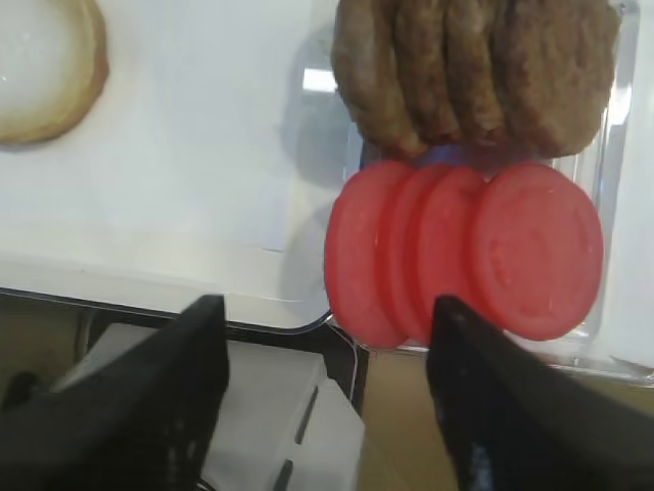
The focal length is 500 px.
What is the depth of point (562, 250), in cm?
23.6
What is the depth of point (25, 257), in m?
0.267
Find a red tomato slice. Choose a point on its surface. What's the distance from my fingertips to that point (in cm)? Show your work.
Where the fingertips would meet: pixel (328, 332), depth ≈ 12.2 cm
Red tomato slice: pixel (536, 248), depth ≈ 22.9 cm
Forward = object depth - fingertip depth = 22.9 - 12.2 = 10.7 cm
Right of the fingertips ≈ 9.5 cm
Down from the fingertips ≈ -1.7 cm
Total distance = sqrt(forward^2 + right^2 + down^2) = sqrt(10.7^2 + 9.5^2 + (-1.7)^2) = 14.4 cm
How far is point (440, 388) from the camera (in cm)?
11.3
